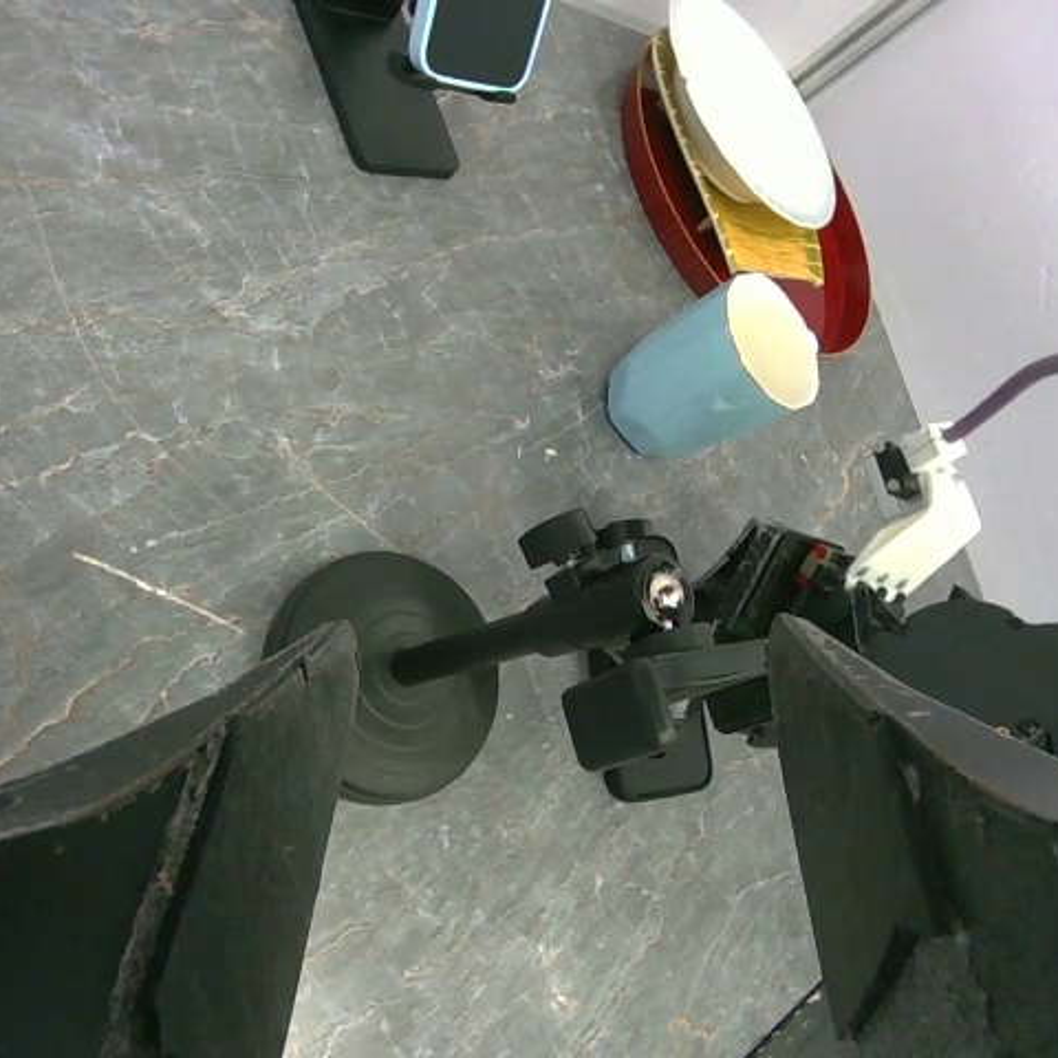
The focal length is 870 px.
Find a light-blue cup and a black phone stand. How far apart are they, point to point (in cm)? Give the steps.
Light-blue cup: at (728, 364), depth ≈ 45.9 cm
Black phone stand: at (391, 120), depth ≈ 48.3 cm
Difference across the image ≈ 23.4 cm
Depth difference = 48.3 − 45.9 = 2.4 cm
Total distance = √(difference across the image² + depth difference²) = √(23.4² + 2.4²) = 23.5 cm
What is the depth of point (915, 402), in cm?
87.9
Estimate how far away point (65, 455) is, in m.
0.329
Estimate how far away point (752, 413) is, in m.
0.479
